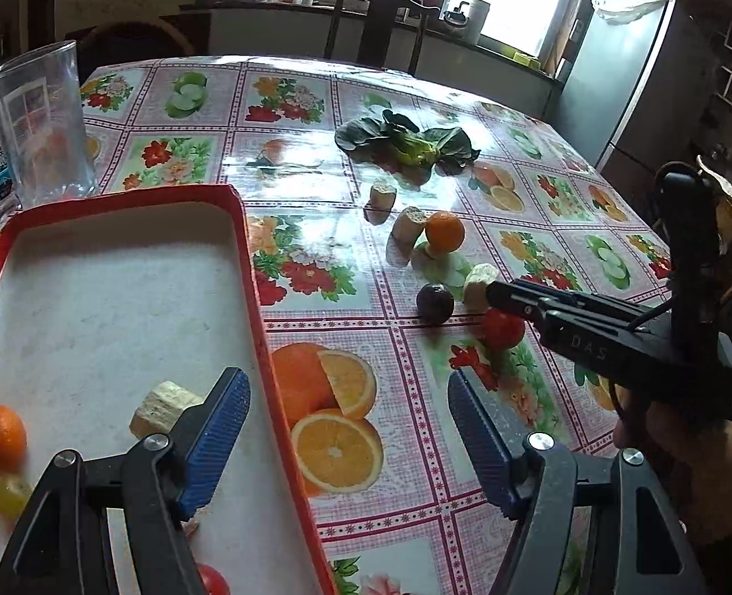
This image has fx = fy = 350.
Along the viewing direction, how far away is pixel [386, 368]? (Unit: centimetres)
20.5 centimetres.
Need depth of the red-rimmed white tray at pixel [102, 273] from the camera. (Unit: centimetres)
18.8 centimetres.
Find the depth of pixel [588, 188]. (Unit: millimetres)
467 millimetres.
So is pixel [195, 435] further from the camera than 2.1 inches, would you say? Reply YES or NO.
YES.
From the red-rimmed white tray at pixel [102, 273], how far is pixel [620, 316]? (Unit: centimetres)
34.6 centimetres.
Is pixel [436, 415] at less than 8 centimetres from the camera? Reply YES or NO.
NO.
